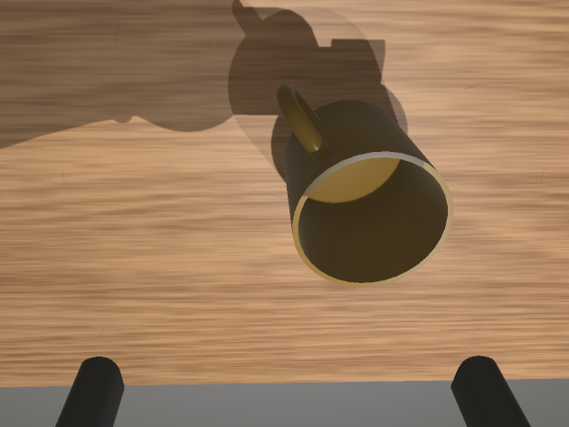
For this image, determine the depth of the mug at pixel (361, 199). Report lengths in inches. Digits only. Answer: 12.1
Range to the surface at (171, 111) (inches)? Digits only. Answer: 10.6
Estimate the camera's range to the surface at (230, 281). Report lengths in inches. Digits only. Answer: 13.6
How far away from the viewer does the surface at (61, 389) sit (inches)? Digits only. Answer: 65.0
The surface at (36, 120) or the surface at (284, 111): which one is nearer the camera? Answer: surface at (284, 111)
